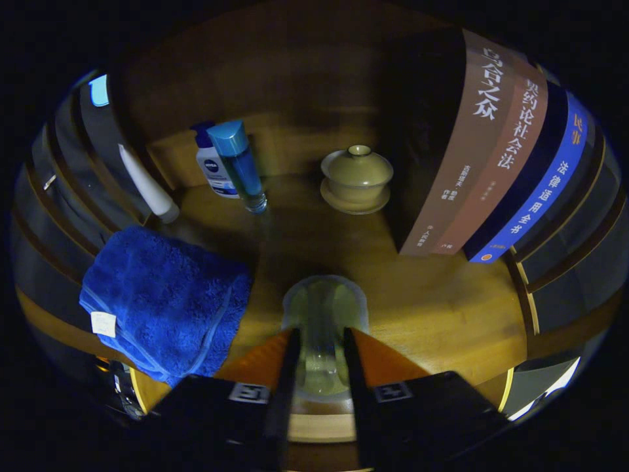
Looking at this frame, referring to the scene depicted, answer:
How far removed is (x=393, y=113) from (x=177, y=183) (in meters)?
0.36

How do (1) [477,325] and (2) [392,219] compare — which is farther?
(2) [392,219]

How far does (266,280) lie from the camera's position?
214mm

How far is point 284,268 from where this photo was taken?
222 millimetres

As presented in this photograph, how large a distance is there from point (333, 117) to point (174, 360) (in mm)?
331

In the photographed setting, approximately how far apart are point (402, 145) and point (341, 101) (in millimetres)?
97

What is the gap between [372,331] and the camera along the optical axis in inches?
6.84

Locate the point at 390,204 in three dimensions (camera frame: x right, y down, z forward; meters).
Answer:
(0.096, -0.046, 0.257)

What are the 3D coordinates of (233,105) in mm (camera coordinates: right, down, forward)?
(-102, -187, 205)

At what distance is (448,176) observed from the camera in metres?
0.12

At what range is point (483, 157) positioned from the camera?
0.10 m

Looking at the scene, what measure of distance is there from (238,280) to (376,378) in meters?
0.14

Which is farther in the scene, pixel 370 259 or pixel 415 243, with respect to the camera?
pixel 370 259

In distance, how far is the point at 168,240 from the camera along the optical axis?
0.18 meters

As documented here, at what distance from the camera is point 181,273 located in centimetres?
15.5

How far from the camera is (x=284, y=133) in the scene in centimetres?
24.9

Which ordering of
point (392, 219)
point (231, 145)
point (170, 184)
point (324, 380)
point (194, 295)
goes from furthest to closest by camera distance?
point (170, 184)
point (392, 219)
point (231, 145)
point (194, 295)
point (324, 380)

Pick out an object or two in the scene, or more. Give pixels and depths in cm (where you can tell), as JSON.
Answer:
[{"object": "folded blue towel", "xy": [168, 301], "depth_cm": 14.0}, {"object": "clear glass", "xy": [325, 303]}, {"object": "saucer", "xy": [356, 209], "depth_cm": 24.5}, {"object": "white tube", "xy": [151, 189], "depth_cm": 22.5}, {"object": "slim blue bottle", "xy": [243, 164], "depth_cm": 20.8}, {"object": "wooden countertop", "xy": [443, 314], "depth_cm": 17.2}]
